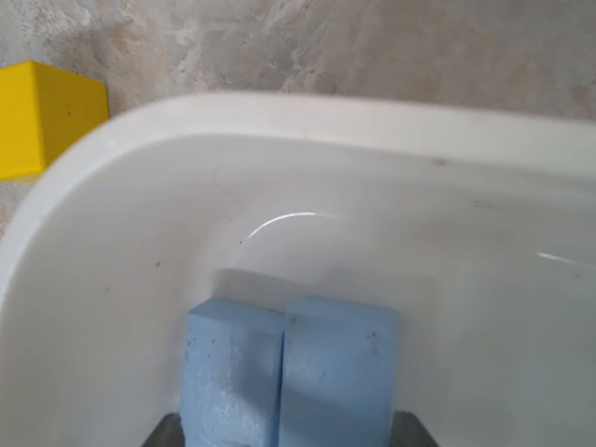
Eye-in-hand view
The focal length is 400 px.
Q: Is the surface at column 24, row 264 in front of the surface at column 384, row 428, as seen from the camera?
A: Yes
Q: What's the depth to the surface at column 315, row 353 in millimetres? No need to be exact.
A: 99
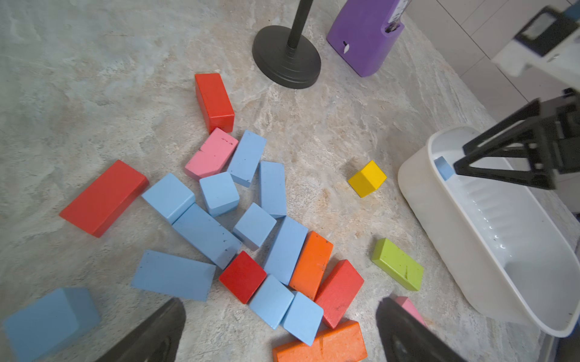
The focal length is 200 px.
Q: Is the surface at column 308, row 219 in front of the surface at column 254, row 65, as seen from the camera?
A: Yes
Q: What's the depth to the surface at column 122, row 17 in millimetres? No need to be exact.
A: 257
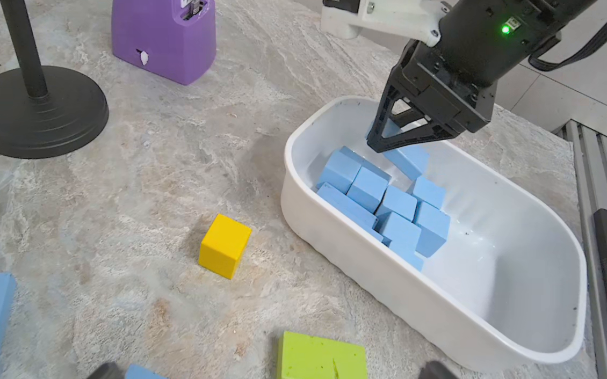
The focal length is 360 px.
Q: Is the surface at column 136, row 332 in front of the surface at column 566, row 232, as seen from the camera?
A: Yes
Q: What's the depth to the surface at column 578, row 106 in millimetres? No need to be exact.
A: 574
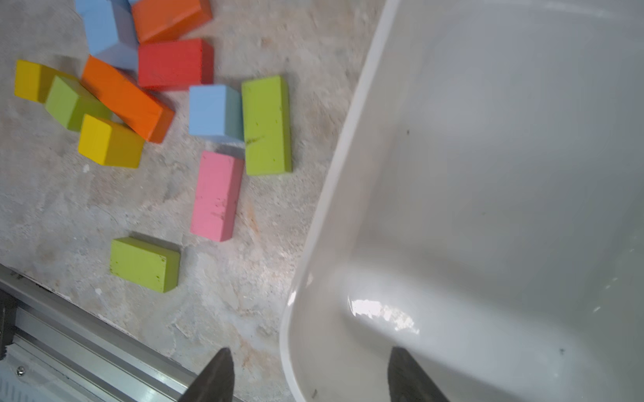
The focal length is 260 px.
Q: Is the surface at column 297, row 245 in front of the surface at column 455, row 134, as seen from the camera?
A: No
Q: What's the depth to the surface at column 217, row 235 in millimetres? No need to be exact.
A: 197
